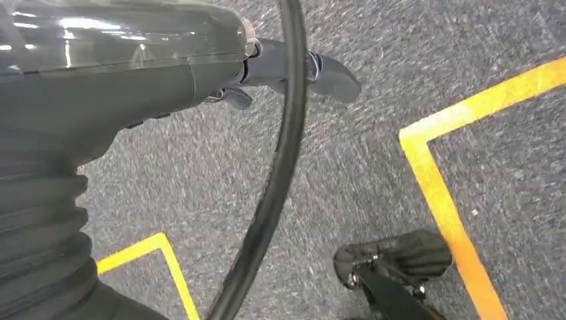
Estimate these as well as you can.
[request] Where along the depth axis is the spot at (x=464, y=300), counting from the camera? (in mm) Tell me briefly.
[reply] Seen from the camera, the spot at (x=464, y=300) lies at a depth of 379mm.
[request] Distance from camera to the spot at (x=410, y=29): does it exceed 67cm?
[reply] No.
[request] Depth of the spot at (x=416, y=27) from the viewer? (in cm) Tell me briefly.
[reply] The camera is separated from the spot at (x=416, y=27) by 43cm.
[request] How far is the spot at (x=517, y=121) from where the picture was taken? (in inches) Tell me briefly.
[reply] The spot at (x=517, y=121) is at a depth of 14in.
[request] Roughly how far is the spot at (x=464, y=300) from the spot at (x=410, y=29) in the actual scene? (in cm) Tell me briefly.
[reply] Between the spot at (x=464, y=300) and the spot at (x=410, y=29), the distance is 40cm.
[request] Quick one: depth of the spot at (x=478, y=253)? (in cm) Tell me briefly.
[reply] The z-distance from the camera to the spot at (x=478, y=253) is 38cm.
